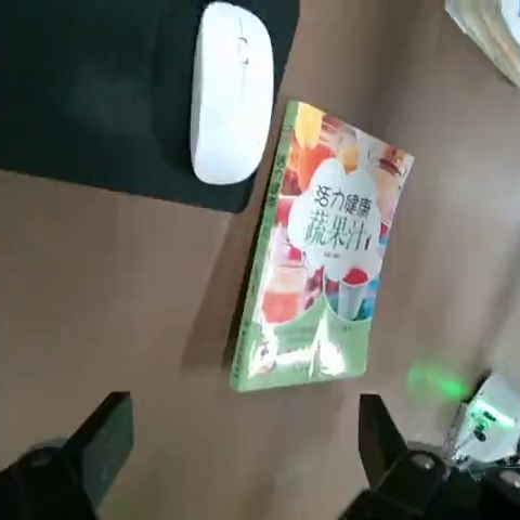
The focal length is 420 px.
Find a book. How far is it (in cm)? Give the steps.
Location: (337, 181)
Edges: (292, 385), (351, 126)
Size in the image = sqrt((351 - 292)^2 + (385 - 126)^2) = 266 px
Actual size ≈ 24.4 cm
Distance from the camera = focal length * actual size / size in the image = 420 * 24.4 / 266 = 38.5 cm
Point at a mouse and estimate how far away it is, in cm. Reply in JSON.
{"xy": [233, 56], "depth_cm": 26.0}
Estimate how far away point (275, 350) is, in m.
0.376
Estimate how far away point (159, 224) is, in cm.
29.2
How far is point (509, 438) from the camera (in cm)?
87.1
